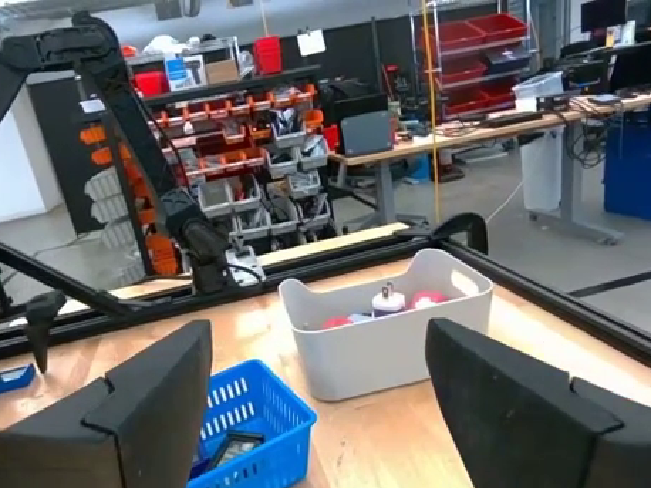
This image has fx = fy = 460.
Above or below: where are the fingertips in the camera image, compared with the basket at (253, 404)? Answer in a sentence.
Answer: The fingertips appear above the basket at (253, 404) in the camera image.
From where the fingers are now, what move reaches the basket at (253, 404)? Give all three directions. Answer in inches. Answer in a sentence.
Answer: Reaching the basket at (253, 404) means the fingers travel 1.1 inches to the left, 8.7 inches down and 10.0 inches forward.
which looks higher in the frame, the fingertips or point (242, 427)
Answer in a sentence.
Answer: In the frame, the fingertips appear higher than point (242, 427).
